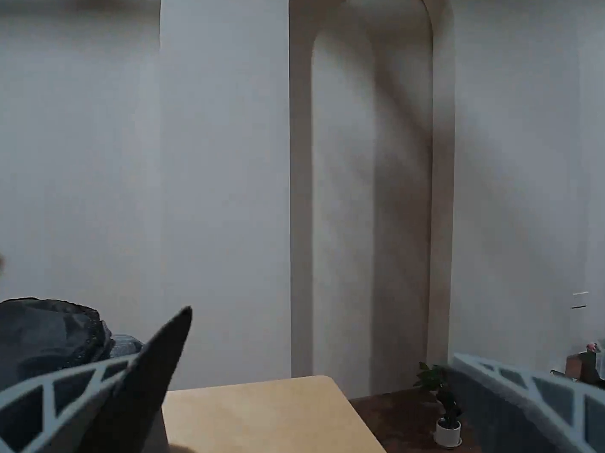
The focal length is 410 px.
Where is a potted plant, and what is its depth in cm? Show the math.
Location: (433, 377)
Opposite edges: (426, 364), (455, 447)
Size in the image = sqrt((455 - 426)**2 + (447 - 364)**2) = 88 px
True size ~ 36.6 cm
Depth = focal length * true size / size in the image = 410 * 36.6 / 88 = 170.5 cm
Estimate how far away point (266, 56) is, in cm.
158.0
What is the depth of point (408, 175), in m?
2.03
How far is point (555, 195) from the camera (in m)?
2.09
